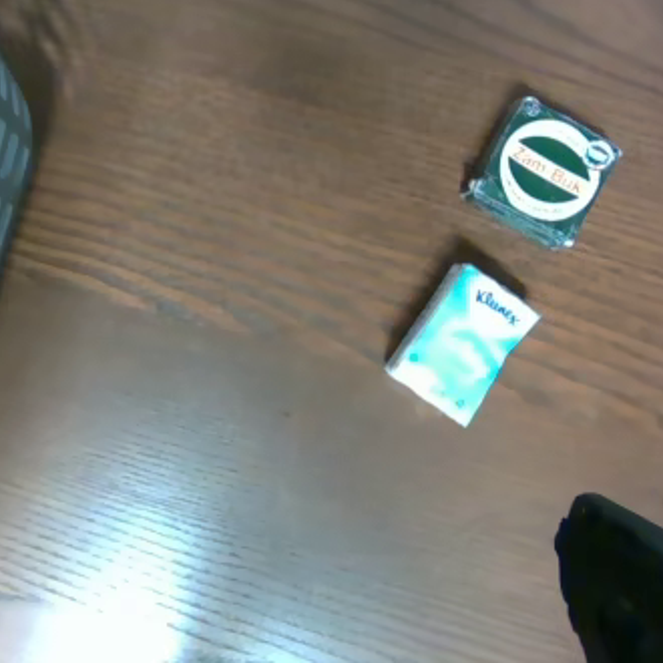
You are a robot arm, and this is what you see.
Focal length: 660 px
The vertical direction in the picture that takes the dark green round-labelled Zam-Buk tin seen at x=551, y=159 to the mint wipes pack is down.
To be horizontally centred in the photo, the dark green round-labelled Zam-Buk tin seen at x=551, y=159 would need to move left.
